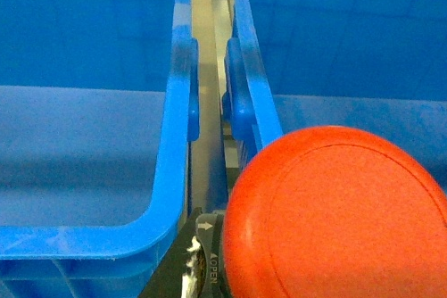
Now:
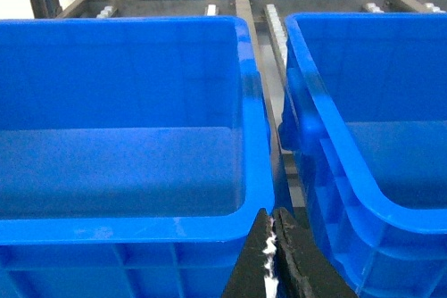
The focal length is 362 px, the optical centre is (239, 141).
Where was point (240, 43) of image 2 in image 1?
[177, 4]
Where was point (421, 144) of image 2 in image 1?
[365, 122]
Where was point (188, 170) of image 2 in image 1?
[120, 140]
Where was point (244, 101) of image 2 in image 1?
[169, 78]
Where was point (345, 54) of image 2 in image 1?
[296, 24]
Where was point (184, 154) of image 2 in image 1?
[117, 121]
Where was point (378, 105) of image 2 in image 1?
[327, 80]
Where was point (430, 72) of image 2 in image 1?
[381, 50]
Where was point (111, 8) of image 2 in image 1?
out of view
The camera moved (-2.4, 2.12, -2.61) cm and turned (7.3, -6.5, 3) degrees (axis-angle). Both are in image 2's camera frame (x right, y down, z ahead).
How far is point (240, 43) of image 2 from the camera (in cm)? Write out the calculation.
Match in image 1: (177, 4)
Lens distortion: small
With the camera's turn undone = (177, 4) rotated by (-7.3, 6.5, -3) degrees = (215, 58)
Shift in x = 215 - 240 = -25 px
Pixels from centre = 215 - 239 = -24 px
Depth = (focal length · move right - pixels from centre · move ahead) / shift = (362 · (-2.4) - (-24) · (-2.61)) / (-25) = (-868.8 - 62.64) / (-25) = -931.44 / (-25) = 37.3 cm
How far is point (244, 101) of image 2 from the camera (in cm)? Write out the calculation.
Match in image 1: (169, 78)
Lens distortion: small
With the camera's turn undone = (169, 78) rotated by (-7.3, 6.5, -3) degrees = (210, 128)
Shift in x = 210 - 244 = -34 px
Pixels from centre = 210 - 239 = -29 px
Depth = (focal length · move right - pixels from centre · move ahead) / shift = (362 · (-2.4) - (-29) · (-2.61)) / (-34) = (-868.8 - 75.69) / (-34) = -944.49 / (-34) = 27.8 cm
